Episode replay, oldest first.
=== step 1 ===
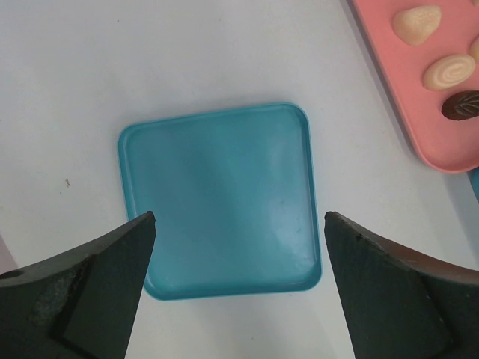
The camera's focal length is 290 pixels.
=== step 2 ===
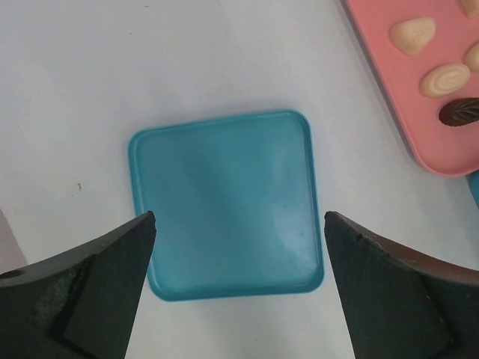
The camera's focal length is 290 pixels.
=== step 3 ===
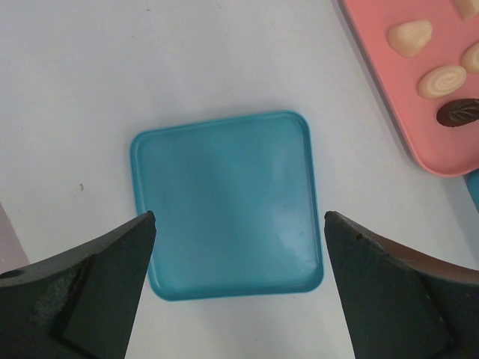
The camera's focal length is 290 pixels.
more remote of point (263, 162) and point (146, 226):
point (263, 162)
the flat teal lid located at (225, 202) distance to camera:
31.1cm
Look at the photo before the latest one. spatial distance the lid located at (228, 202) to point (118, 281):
20.5cm
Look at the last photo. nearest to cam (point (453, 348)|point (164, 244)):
point (453, 348)
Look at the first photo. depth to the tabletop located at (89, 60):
28.4cm
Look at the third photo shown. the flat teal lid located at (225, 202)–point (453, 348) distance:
25.6cm
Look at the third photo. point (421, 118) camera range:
27.7cm
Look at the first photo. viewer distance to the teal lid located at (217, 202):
29.8cm
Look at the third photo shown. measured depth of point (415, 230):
29.5cm
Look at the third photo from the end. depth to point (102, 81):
28.7cm
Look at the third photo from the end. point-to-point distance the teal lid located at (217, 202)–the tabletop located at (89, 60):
18.8cm
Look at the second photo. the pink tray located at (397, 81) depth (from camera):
27.2cm
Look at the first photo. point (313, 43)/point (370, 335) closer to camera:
point (370, 335)
